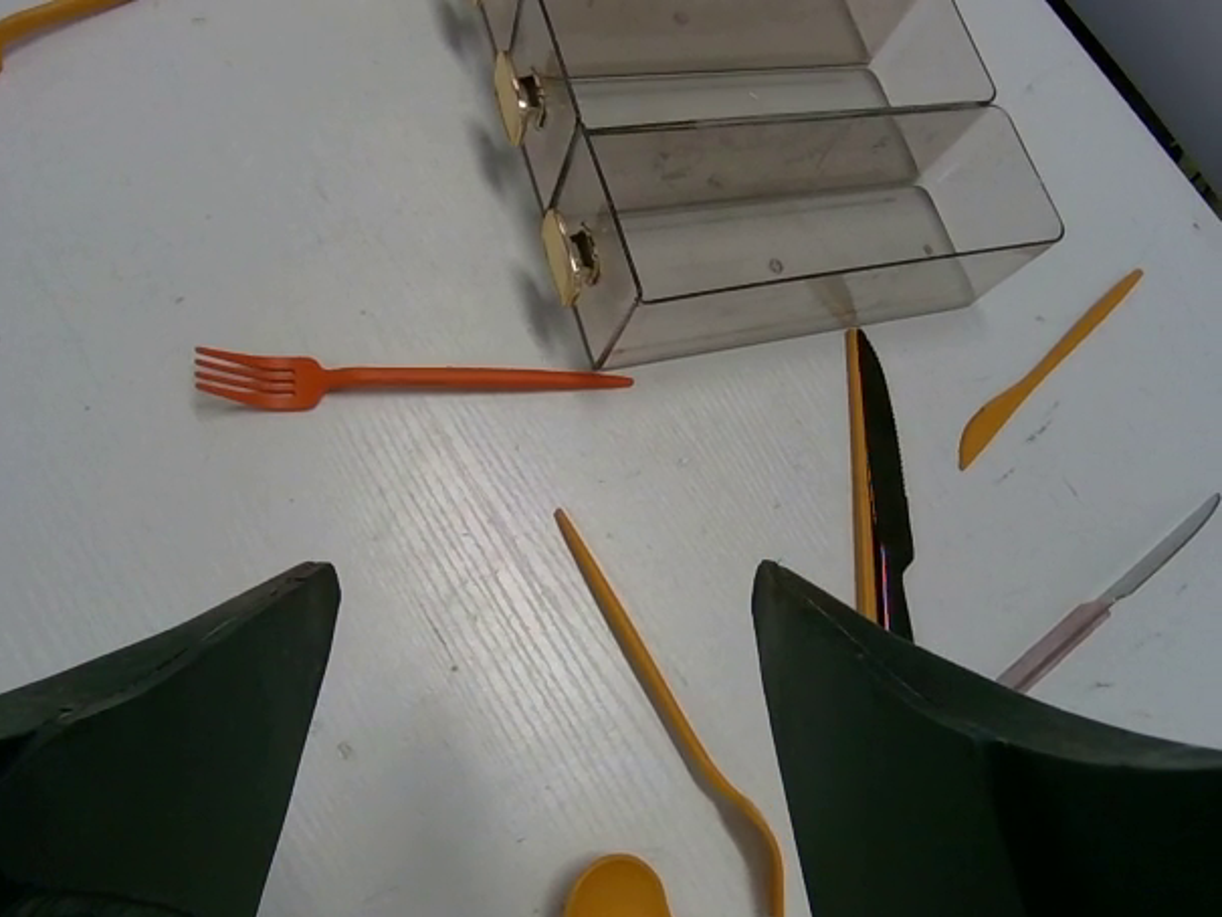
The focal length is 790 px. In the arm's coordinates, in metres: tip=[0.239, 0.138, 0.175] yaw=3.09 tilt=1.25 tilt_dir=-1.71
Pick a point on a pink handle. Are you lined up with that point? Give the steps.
Pink handle: at (1075, 627)
Spot straight below the gripper: (452, 682)
Error right in the picture ≈ 0.292 m
Error up in the picture ≈ 0.034 m
Picture right, in the arm's axes = (cos(yaw), sin(yaw)) = (cos(3.09), sin(3.09)) = (-0.999, 0.052)
Picture up, in the arm's axes = (-sin(yaw), cos(yaw)) = (-0.052, -0.999)
Move = error right · picture right + error up · picture up = 0.292 · (-0.999, 0.052) + 0.034 · (-0.052, -0.999) = (-0.293, -0.019) m
Target = tip + move = (0.239, 0.138) + (-0.293, -0.019) = (-0.054, 0.119) m
Length of the move = √((-0.293)² + (-0.019)²) = 0.294 m
Lined up (within 0.02 m)? 0.294 ≥ 0.02, so no
